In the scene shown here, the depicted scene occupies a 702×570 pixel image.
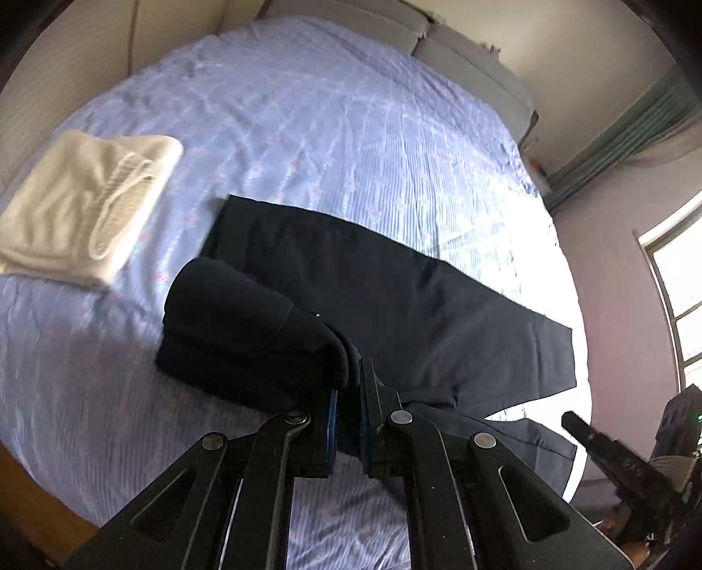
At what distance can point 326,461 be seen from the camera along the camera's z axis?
0.206 feet

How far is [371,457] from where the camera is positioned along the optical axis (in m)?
0.064

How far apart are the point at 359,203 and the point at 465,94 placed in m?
1.241

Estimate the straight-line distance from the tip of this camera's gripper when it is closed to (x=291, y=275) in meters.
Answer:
0.203

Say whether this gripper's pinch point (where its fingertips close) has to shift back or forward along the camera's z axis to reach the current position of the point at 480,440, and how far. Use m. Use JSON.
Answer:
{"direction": "back", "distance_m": 0.068}

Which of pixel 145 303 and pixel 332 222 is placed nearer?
pixel 145 303

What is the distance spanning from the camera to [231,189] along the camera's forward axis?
0.331 meters

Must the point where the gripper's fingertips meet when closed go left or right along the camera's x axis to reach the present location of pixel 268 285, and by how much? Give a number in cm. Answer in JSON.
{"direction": "left", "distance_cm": 9.0}

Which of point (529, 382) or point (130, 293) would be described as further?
point (529, 382)

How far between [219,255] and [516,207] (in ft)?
2.931

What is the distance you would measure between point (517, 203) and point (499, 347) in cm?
64.4

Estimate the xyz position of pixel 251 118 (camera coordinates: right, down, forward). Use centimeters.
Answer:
(-18.1, -33.6, 40.3)

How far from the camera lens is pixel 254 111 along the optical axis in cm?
41.3

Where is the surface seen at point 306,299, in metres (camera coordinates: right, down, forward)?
(-0.048, 0.003, 0.309)

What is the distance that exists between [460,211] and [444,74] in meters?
1.234

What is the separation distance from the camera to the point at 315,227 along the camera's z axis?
35.2 centimetres

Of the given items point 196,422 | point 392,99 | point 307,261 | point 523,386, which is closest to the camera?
point 196,422

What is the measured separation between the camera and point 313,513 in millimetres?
226

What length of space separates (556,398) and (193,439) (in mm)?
717

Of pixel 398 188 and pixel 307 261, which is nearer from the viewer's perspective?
pixel 307 261

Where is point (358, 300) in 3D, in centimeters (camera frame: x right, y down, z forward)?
(1.4, 0.5, 33.6)

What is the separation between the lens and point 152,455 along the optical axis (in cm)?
18.5

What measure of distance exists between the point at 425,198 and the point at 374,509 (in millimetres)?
532

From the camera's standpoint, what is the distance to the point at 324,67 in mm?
631

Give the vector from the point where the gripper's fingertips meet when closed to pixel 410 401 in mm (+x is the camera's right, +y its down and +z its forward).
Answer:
(77, 95, 176)

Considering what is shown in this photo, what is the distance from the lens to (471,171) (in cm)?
67.9

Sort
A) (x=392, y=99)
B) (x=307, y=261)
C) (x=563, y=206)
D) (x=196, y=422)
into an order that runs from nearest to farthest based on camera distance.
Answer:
(x=196, y=422)
(x=307, y=261)
(x=392, y=99)
(x=563, y=206)
